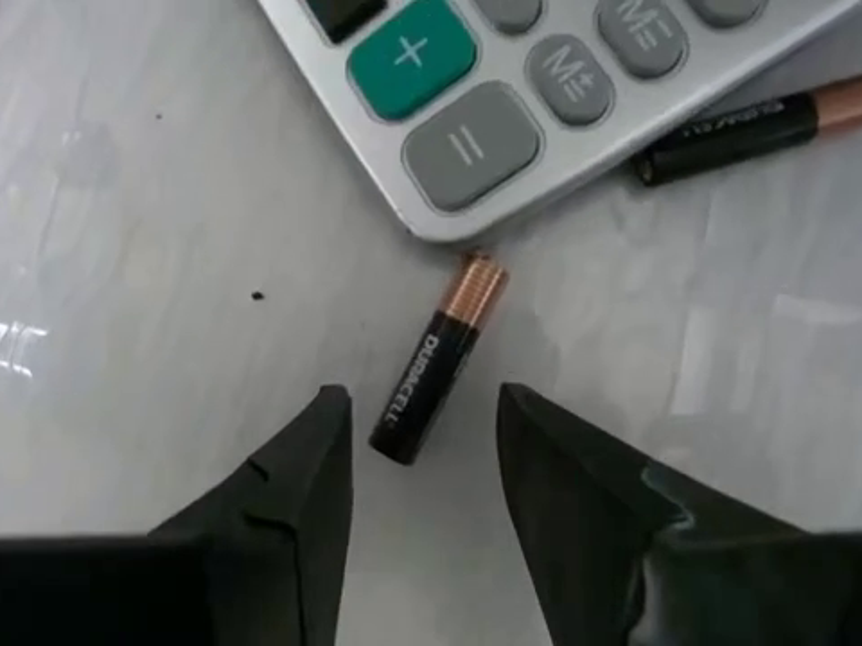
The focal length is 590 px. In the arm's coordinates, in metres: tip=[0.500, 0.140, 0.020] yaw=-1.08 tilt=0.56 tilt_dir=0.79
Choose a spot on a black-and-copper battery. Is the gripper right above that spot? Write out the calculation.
Black-and-copper battery: pixel (431, 361)
Spot straight below the gripper: (435, 423)
Error right in the picture ≈ -0.001 m
Error up in the picture ≈ 0.012 m
Picture right, in the arm's axes = (cos(yaw), sin(yaw)) = (cos(-1.08), sin(-1.08)) = (0.471, -0.882)
Picture up, in the arm's axes = (-sin(yaw), cos(yaw)) = (0.882, 0.471)
Move = error right · picture right + error up · picture up = -0.001 · (0.471, -0.882) + 0.012 · (0.882, 0.471) = (0.010, 0.007) m
New position = tip + move = (0.500, 0.140) + (0.010, 0.007) = (0.510, 0.147) m
Length of the move = √(0.010² + 0.007²) = 0.012 m
Lined up (within 0.02 m)? 0.012 < 0.02, so yes
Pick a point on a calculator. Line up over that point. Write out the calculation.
Calculator: pixel (521, 90)
Spot straight below the gripper: (435, 423)
Error right in the picture ≈ 0.018 m
Error up in the picture ≈ 0.061 m
Picture right, in the arm's axes = (cos(yaw), sin(yaw)) = (cos(-1.08), sin(-1.08)) = (0.471, -0.882)
Picture up, in the arm's axes = (-sin(yaw), cos(yaw)) = (0.882, 0.471)
Move = error right · picture right + error up · picture up = 0.018 · (0.471, -0.882) + 0.061 · (0.882, 0.471) = (0.062, 0.013) m
New position = tip + move = (0.500, 0.140) + (0.062, 0.013) = (0.562, 0.153) m
Length of the move = √(0.062² + 0.013²) = 0.063 m
Already lined up (within 0.02 m)? 0.063 ≥ 0.02, so no
